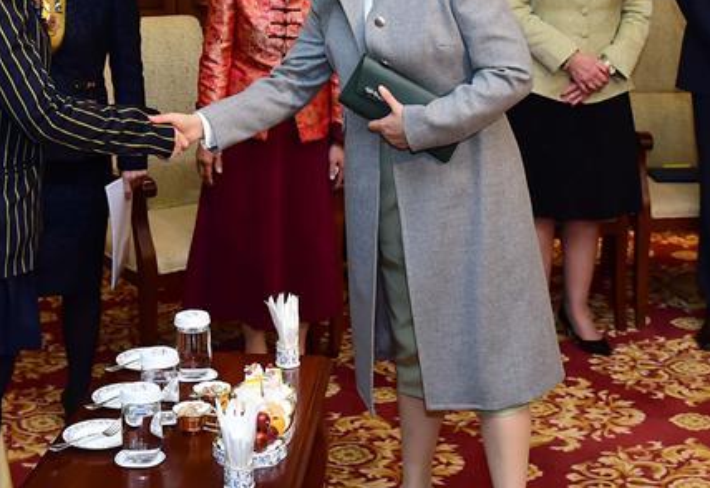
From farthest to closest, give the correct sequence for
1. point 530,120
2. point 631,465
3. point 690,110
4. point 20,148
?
point 690,110, point 530,120, point 631,465, point 20,148

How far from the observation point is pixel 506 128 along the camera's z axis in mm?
3159

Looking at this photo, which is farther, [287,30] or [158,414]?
[287,30]

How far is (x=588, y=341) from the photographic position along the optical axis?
528 cm

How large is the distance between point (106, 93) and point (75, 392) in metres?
0.98

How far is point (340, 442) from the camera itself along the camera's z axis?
4372 mm

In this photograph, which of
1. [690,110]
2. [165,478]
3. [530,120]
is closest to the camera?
[165,478]

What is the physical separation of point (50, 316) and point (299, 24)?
1.98 meters

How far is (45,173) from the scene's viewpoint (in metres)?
4.00

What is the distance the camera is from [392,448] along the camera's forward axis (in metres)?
4.32

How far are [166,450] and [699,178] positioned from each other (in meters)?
3.36

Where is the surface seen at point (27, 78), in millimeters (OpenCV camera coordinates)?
(-676, -340, 2891)

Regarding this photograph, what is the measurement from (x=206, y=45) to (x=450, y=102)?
5.53 feet

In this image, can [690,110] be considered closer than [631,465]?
No

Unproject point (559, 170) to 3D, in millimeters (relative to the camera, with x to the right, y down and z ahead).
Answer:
(725, -265, 5172)

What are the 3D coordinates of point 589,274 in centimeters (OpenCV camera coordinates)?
(86, 11, 538)

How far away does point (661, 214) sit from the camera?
18.2 ft

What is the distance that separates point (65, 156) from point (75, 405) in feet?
2.73

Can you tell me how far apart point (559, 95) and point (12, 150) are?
8.35 feet

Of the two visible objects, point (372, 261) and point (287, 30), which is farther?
point (287, 30)

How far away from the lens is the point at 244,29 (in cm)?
438

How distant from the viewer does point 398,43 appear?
307 centimetres

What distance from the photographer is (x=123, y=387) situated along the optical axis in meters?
2.83
